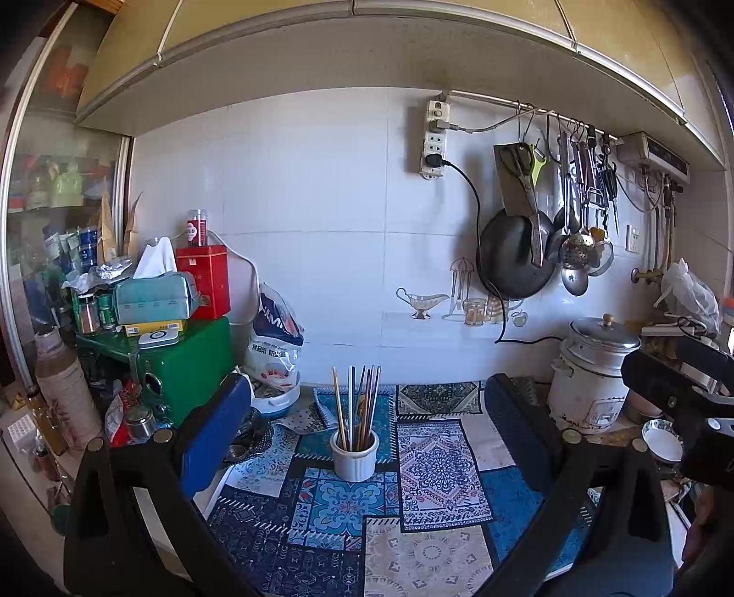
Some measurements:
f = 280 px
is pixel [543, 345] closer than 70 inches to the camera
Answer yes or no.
Yes.
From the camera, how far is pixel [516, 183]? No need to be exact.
22 inches.
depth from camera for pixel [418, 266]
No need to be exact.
27 inches.
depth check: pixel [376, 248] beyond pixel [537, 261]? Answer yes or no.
Yes.
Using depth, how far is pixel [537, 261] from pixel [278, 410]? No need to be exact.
28 inches.
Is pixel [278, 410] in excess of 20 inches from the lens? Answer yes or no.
Yes.
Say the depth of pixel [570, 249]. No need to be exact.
22 inches.
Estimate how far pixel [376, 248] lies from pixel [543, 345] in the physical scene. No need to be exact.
22 inches.
